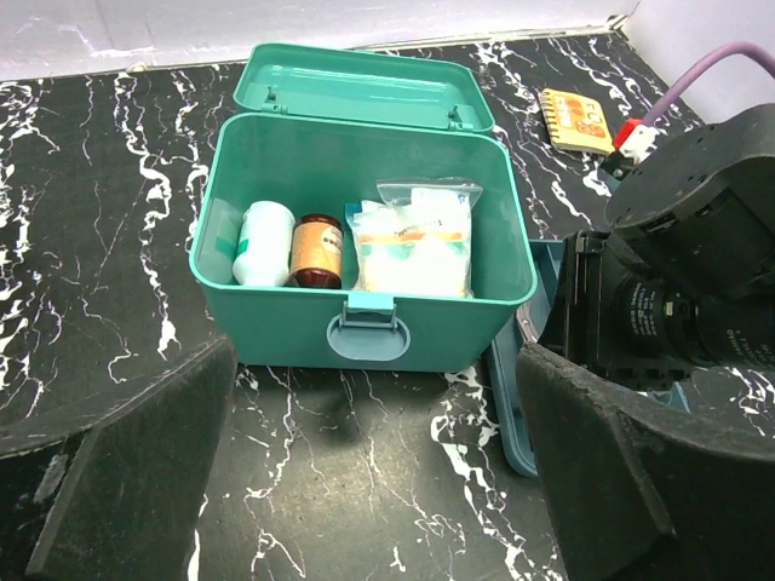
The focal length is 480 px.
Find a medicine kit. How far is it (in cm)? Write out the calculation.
Location: (332, 124)
Edges: (204, 201), (521, 216)
Size in pixels = √((521 - 204)² + (216 - 201)²) = 317 px
Physical size ≈ 21.5 cm
Distance = focal length · physical size / size in pixels = 480 · 21.5 / 317 = 32.6 cm
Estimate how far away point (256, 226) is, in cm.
39.3
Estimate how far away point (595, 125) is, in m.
0.590
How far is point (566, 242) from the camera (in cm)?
31.3
